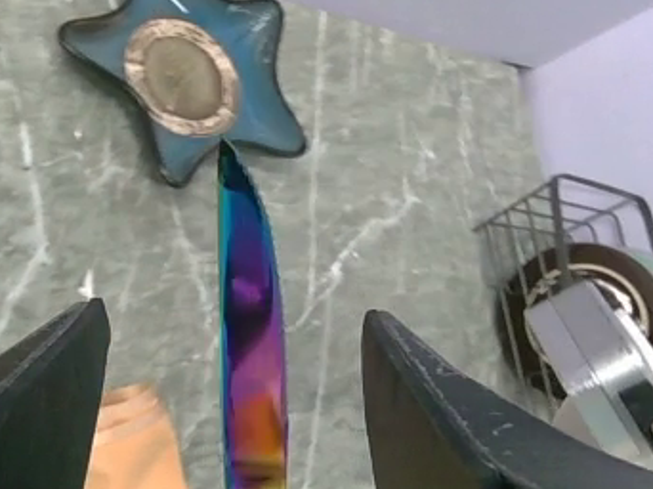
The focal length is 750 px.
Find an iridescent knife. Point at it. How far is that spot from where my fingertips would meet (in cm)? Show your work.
Where the fingertips would meet: pixel (233, 319), depth ≈ 14.9 cm
Iridescent knife: pixel (251, 297), depth ≈ 19.9 cm
Ahead = object depth - fingertip depth = 19.9 - 14.9 = 5.0 cm
Right of the fingertips ≈ 0.3 cm
Down from the fingertips ≈ 0.0 cm
Straight-line distance = sqrt(ahead^2 + right^2 + down^2) = sqrt(5.0^2 + 0.3^2 + 0.0^2) = 5.0 cm
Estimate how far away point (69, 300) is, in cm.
50.7
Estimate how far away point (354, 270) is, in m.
0.673
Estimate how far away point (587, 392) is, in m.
0.206
